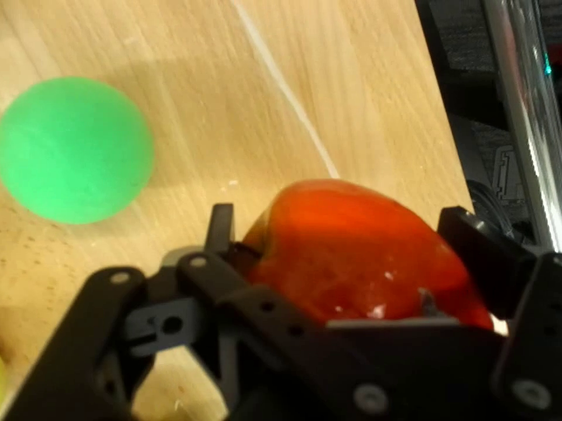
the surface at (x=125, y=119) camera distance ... 17 cm
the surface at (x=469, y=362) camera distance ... 8 cm
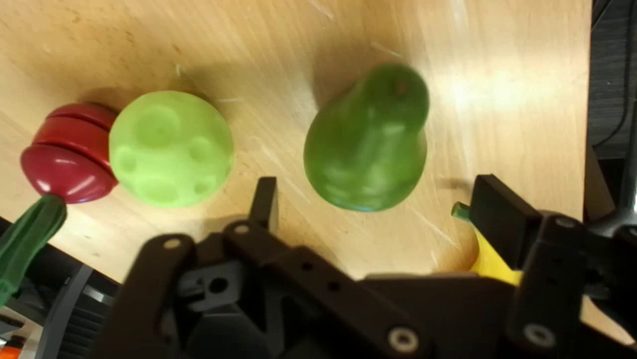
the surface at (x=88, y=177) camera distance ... 20 cm
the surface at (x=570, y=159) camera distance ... 23 cm
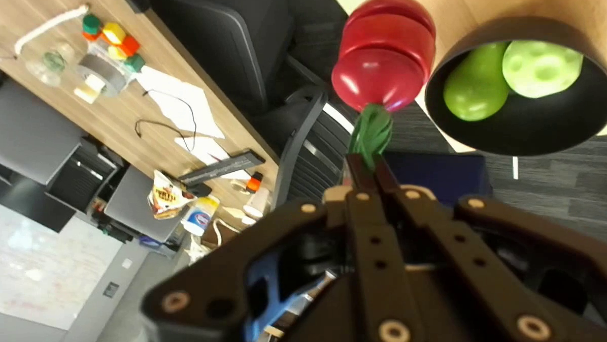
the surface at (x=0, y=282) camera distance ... 374 cm
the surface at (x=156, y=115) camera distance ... 135 cm
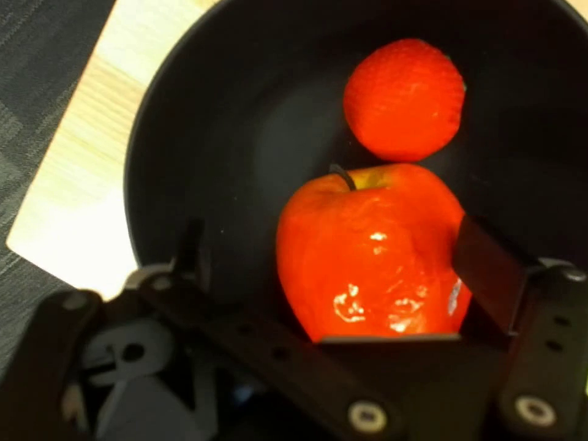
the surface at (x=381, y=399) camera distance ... 7 cm
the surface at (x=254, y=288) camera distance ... 22 cm
